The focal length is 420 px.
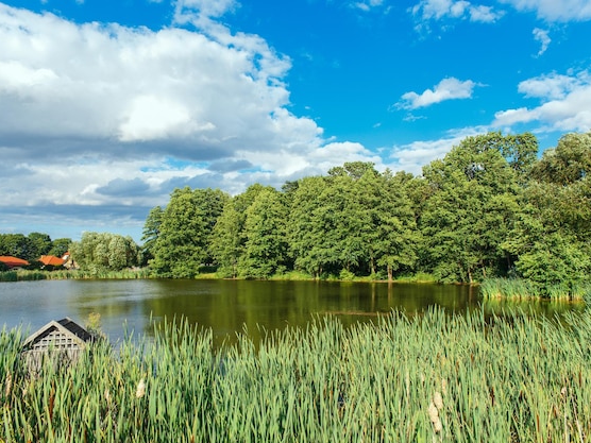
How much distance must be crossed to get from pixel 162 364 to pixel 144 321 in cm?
1240

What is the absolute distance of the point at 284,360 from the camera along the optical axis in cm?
459

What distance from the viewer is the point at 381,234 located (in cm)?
3353

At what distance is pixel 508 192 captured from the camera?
29.4m

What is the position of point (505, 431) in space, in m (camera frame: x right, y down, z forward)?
(1.53, 1.54, 3.02)

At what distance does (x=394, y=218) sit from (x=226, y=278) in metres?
16.9

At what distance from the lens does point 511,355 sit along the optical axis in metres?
4.80

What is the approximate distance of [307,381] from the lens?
4.41 metres

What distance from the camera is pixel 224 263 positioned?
41599 millimetres

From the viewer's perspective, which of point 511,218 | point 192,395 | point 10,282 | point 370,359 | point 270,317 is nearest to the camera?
point 192,395

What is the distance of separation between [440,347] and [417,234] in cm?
2899

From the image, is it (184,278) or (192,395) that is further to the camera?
(184,278)

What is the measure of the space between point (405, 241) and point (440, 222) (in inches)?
120

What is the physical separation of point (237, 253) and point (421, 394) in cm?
3879

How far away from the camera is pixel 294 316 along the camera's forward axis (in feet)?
52.5

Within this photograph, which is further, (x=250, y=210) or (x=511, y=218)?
(x=250, y=210)

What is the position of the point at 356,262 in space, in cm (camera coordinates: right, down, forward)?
(506, 344, 3438)

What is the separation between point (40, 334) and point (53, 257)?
71.4 meters

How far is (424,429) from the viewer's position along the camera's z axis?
9.23 feet

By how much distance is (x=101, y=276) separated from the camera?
4288 cm

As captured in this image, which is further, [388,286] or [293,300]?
[388,286]

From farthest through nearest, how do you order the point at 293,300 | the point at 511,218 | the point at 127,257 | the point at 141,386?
1. the point at 127,257
2. the point at 511,218
3. the point at 293,300
4. the point at 141,386

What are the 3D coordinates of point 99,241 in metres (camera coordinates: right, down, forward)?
(-22.96, 2.37, 48.77)
